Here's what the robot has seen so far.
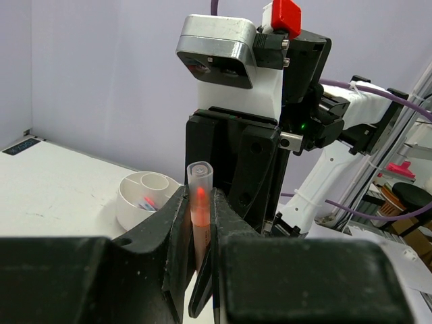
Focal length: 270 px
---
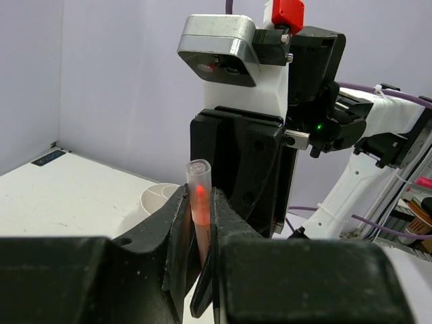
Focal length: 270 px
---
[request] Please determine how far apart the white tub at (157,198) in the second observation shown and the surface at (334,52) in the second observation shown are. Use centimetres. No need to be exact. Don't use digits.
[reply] Forty-seven centimetres
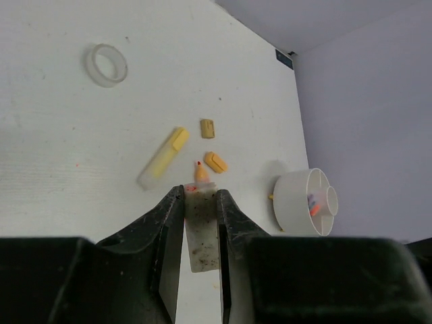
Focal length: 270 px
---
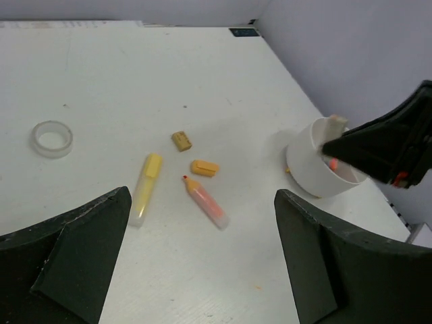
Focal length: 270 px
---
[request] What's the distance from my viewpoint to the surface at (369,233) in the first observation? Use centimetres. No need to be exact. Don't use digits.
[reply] Ninety centimetres
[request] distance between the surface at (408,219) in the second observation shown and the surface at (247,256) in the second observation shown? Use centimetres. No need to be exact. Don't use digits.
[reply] One hundred thirty centimetres
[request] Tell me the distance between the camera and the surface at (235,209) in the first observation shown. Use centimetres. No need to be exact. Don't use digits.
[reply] Seventeen centimetres
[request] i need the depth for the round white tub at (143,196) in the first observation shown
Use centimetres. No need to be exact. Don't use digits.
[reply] Fifty-seven centimetres
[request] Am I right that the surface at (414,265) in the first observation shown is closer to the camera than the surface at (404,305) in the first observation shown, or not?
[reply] No
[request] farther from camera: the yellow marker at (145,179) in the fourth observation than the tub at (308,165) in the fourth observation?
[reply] No
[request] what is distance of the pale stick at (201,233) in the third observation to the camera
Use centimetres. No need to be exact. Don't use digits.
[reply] Fifteen centimetres
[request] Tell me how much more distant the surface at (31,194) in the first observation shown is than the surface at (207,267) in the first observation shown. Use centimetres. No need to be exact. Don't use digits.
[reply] Forty-five centimetres
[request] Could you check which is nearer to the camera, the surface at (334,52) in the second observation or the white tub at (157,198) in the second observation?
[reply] The surface at (334,52) in the second observation
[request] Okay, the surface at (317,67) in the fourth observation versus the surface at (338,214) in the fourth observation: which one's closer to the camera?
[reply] The surface at (338,214) in the fourth observation
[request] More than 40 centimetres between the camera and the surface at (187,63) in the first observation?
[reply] No
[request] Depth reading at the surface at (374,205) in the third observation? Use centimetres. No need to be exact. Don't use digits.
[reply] Seventy-three centimetres
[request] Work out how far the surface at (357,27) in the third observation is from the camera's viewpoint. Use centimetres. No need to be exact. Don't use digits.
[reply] Seventy-six centimetres
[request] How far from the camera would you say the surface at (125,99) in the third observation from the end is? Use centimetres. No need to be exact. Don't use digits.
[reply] Eighty centimetres
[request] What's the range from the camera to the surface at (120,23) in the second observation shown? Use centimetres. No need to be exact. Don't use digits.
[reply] Seventy-one centimetres
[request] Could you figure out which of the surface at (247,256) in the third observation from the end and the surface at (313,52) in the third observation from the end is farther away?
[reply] The surface at (313,52) in the third observation from the end
